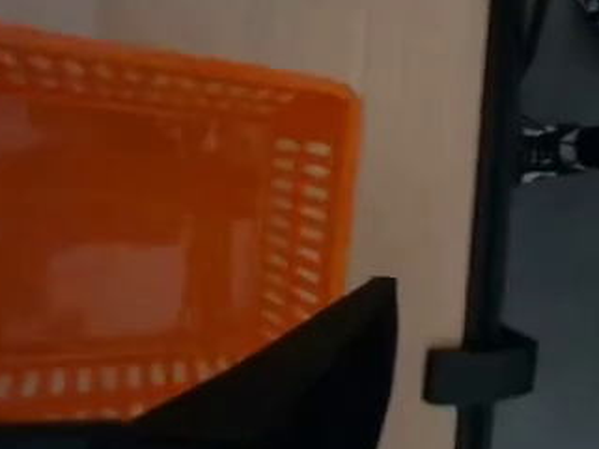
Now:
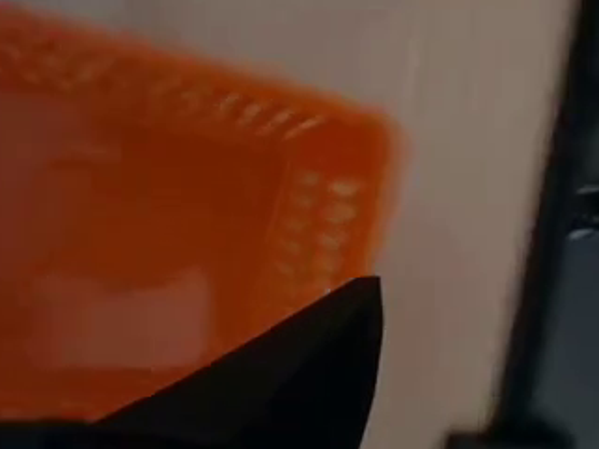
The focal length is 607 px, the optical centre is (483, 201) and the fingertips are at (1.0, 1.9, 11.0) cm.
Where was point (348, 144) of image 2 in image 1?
[316, 112]
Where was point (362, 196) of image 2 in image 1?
[335, 154]
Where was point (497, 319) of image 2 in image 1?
[459, 249]
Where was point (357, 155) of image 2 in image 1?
[326, 121]
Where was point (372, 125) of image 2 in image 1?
[335, 97]
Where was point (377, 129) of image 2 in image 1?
[341, 100]
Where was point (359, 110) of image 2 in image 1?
[325, 84]
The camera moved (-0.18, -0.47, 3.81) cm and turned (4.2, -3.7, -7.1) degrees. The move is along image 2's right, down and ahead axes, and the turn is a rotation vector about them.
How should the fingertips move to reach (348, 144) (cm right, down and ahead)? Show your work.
In image 1: (316, 112)
Lens distortion: small
Without the rotation = (316, 112) rotated by (-4.2, 3.7, 7.1) degrees = (368, 141)
Shift in x = 368 - 348 = 20 px
Pixels from centre = 368 - 483 = -115 px
Depth = (focal length × move right - pixels from centre × move ahead) / shift = (607 × (-0.18) - (-115) × 3.81) / 20 = (-109.26 - (-438.15)) / 20 = 328.89 / 20 = 16.4 cm
Right of the camera = (x - centre x) × depth / focal length = (348 - 483) × 16.4 / 607 = -3.6 cm
Down from the camera = (y - centre y) × depth / focal length = (144 - 201) × 16.4 / 607 = -1.5 cm
Offset = (right, down, depth) - fingertips = (-3.6, -1.5, 16.4) - (1.0, 1.9, 11.0) = (-4.6, -3.4, 5.4) cm
Between the fingers? no
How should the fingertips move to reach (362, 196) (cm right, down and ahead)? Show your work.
In image 1: (335, 154)
Lens distortion: small, but the point shifts too little to triangulate reliably
Depth ≈ 15.3 cm
Right of the camera = (x - centre x) × depth / focal length = (362 - 483) × 15.3 / 607 = -3.0 cm
Down from the camera = (y - centre y) × depth / focal length = (196 - 201) × 15.3 / 607 = -0.1 cm
Offset = (right, down, depth) - fingertips = (-3.0, -0.1, 15.3) - (1.0, 1.9, 11.0) = (-4.0, -2.0, 4.3) cm
Between the fingers? no
